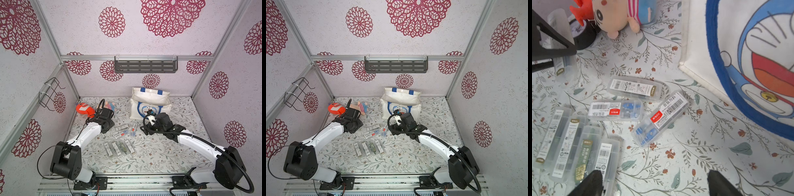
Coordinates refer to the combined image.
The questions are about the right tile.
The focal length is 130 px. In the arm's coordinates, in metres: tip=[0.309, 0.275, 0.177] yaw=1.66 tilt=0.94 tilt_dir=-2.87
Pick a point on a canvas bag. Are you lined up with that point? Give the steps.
Canvas bag: pixel (777, 47)
Going straight down, the gripper lands at: (679, 175)
Gap right in the picture ≈ 0.118 m
Gap up in the picture ≈ 0.108 m
Picture right, in the arm's axes = (cos(yaw), sin(yaw)) = (cos(1.66), sin(1.66)) = (-0.089, 0.996)
Picture up, in the arm's axes = (-sin(yaw), cos(yaw)) = (-0.996, -0.089)
Move = gap right × picture right + gap up × picture up = 0.118 × (-0.089, 0.996) + 0.108 × (-0.996, -0.089) = (-0.118, 0.108) m
Goal = tip + move = (0.309, 0.275) + (-0.118, 0.108) = (0.191, 0.383) m
Distance to move = √((-0.118)² + 0.108²) = 0.160 m
Lined up (within 0.02 m)? 0.160 ≥ 0.02, so no
